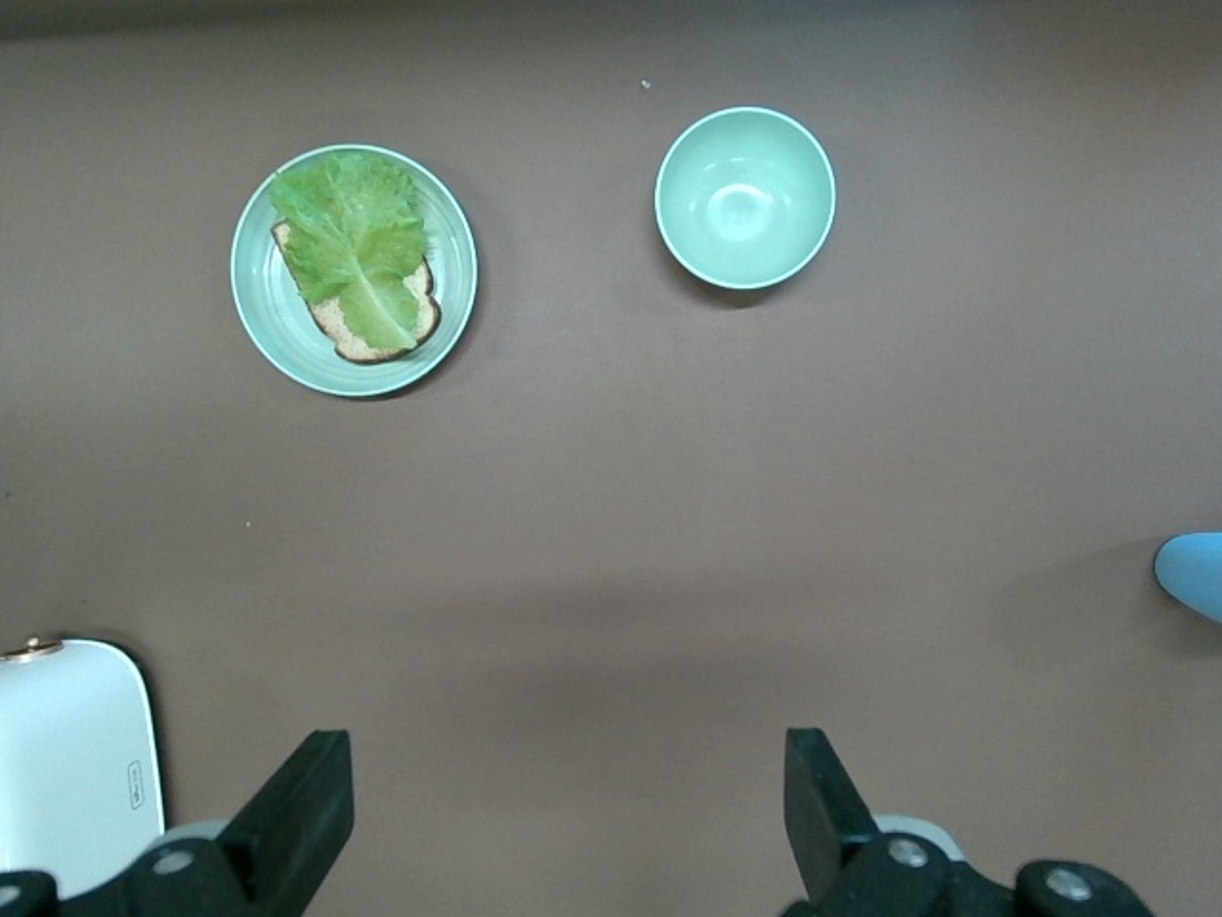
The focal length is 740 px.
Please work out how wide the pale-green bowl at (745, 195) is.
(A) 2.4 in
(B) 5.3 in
(B) 5.3 in
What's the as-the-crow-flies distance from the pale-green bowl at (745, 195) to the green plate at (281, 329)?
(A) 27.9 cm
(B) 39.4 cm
(B) 39.4 cm
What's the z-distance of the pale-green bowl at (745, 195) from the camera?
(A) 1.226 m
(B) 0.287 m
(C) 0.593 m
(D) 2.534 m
(C) 0.593 m
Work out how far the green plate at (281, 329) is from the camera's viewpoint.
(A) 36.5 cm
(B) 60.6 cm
(B) 60.6 cm
